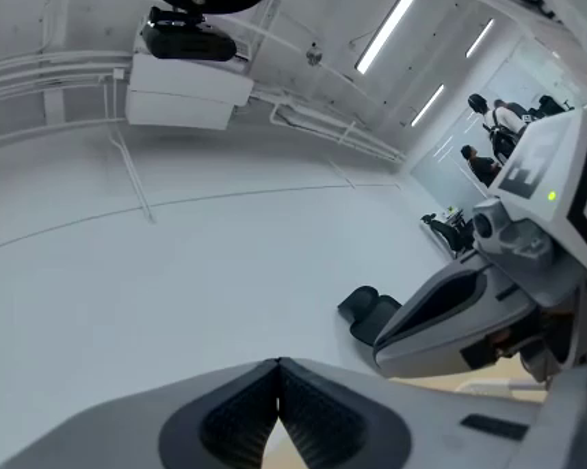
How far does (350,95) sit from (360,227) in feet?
9.53

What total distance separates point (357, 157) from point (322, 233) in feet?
9.88

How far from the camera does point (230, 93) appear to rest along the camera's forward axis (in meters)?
1.47

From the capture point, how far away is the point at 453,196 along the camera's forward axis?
180.88 inches

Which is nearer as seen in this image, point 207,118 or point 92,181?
point 92,181

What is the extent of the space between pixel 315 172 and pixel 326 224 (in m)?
0.89

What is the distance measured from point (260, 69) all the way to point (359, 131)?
1603mm

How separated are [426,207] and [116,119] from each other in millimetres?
5481

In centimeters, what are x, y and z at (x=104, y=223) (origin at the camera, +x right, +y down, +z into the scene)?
(-94.7, -8.1, 80.6)

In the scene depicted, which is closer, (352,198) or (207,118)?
(207,118)

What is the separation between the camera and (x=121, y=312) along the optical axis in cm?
62.4

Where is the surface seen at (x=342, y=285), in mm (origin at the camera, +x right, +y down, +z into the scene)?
(346, 347, 1398)

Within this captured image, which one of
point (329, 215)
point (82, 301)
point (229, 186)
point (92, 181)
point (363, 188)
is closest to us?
point (82, 301)

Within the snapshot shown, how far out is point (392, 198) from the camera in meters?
3.46

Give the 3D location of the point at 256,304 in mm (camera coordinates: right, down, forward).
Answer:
(-182, 348, 978)

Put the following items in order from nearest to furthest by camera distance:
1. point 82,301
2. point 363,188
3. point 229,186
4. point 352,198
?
point 82,301, point 229,186, point 352,198, point 363,188

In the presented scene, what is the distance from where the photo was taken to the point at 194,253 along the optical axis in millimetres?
982

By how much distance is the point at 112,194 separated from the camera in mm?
928

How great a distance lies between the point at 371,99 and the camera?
290.1 centimetres

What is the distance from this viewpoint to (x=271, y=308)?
1004mm

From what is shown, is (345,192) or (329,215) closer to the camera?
(329,215)

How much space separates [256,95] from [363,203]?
1714 mm

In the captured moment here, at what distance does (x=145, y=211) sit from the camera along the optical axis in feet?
3.21
